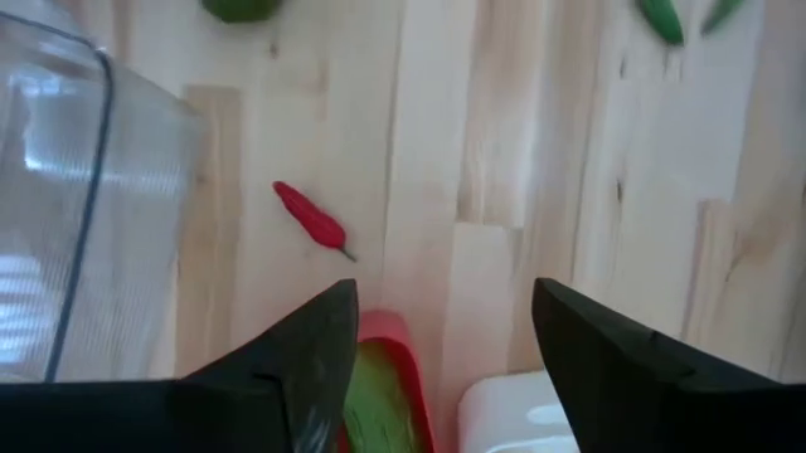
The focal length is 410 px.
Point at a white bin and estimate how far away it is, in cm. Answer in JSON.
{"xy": [516, 415], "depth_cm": 21.7}
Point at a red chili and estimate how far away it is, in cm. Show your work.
Location: (310, 217)
Edges: (275, 181), (355, 260)
Size in pixels = sqrt((355 - 275)**2 + (260 - 181)**2) = 112 px
Actual size ~ 7.1 cm
Depth = focal length * actual size / size in pixels = 410 * 7.1 / 112 = 26.0 cm
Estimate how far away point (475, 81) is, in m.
0.253
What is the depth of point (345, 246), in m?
0.263
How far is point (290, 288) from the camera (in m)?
0.266
